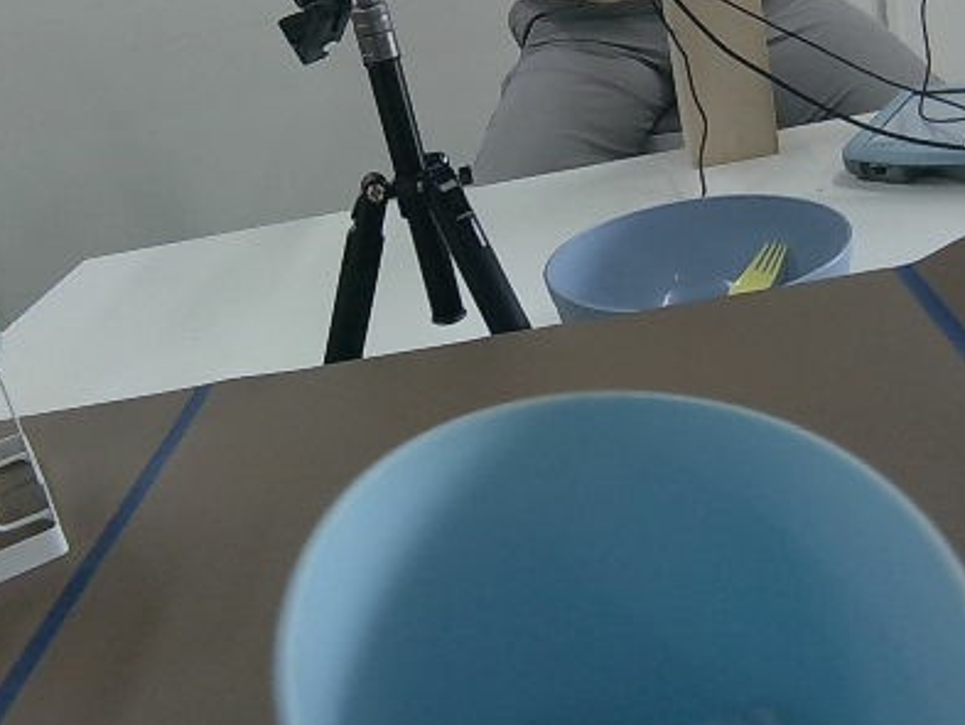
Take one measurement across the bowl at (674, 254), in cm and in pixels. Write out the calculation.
True span ≈ 19.3 cm
Edges: (547, 275), (847, 225)
Span in the image = √((847 − 547)² + (275 − 225)²) = 304 px
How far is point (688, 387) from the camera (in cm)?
54.5
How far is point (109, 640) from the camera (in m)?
0.444
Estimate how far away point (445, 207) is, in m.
0.676
